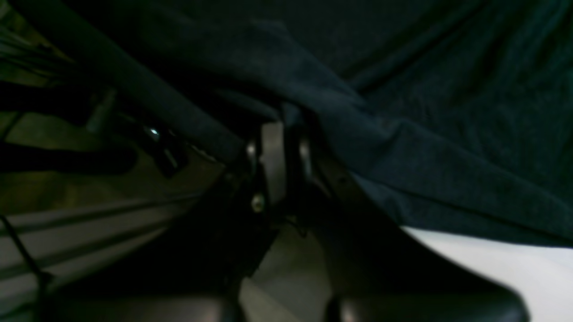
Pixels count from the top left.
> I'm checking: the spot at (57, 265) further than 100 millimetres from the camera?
Yep.
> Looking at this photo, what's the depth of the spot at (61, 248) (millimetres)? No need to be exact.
Approx. 151 millimetres.
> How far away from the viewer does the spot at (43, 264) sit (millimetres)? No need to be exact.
Approx. 136 millimetres.
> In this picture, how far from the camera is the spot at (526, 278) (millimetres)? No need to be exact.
Approx. 135 millimetres.
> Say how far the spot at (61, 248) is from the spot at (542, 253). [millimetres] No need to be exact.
Approx. 283 millimetres.
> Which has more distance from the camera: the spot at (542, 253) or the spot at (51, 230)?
The spot at (51, 230).
